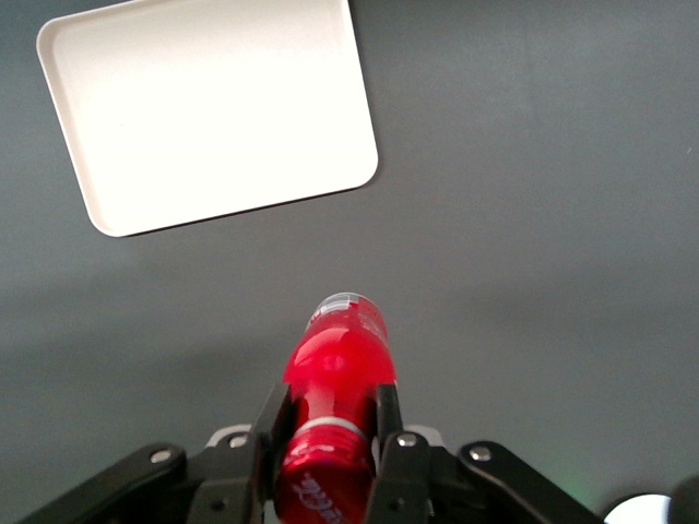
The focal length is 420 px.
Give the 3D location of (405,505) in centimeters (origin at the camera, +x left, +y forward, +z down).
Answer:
(-0.9, 7.7, 4.5)

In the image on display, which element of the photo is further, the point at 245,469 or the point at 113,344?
the point at 113,344

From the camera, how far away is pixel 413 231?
0.548 m

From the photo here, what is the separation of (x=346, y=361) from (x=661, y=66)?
58.4cm

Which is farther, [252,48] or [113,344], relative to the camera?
[113,344]

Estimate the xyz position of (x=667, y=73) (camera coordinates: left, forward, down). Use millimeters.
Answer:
(-383, 510, -231)

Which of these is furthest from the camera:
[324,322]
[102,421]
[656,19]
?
[102,421]

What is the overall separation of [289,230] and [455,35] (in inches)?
12.40

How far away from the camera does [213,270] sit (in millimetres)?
560

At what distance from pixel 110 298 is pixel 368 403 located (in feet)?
1.777

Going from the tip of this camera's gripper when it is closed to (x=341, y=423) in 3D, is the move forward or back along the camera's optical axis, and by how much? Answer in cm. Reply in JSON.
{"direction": "back", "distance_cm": 2.8}

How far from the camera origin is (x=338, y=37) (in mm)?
504

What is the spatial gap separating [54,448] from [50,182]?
0.385 m

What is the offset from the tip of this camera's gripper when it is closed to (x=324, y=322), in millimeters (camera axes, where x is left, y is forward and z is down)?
(4, 46, -25)

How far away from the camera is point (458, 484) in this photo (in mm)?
98

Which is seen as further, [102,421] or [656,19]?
[102,421]

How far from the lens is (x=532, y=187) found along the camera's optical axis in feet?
1.758

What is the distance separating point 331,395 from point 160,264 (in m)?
0.491

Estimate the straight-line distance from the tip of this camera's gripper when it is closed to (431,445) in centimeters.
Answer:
5.2

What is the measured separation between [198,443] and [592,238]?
0.616m

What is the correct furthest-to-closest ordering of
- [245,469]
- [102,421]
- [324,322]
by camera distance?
1. [102,421]
2. [324,322]
3. [245,469]

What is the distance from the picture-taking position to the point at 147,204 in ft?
1.778

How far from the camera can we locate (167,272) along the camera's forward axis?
1.842 feet

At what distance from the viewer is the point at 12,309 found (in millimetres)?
572

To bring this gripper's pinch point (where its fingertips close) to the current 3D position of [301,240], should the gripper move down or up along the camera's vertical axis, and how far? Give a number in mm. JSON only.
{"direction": "up", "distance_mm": 82}

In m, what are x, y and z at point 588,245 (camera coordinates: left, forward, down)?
(-0.306, 0.549, -0.023)

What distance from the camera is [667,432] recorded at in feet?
1.950
